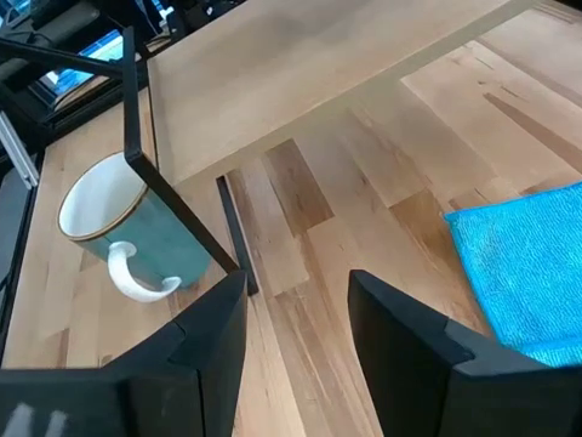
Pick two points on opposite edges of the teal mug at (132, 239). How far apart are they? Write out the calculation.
Actual span ≈ 13.4 cm
Edge pixels: (79, 178), (176, 289)
Apparent span = √((176 - 79)² + (289 - 178)²) = 147 px
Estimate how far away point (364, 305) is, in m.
0.092
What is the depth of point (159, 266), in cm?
35.3
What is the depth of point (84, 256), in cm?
48.7
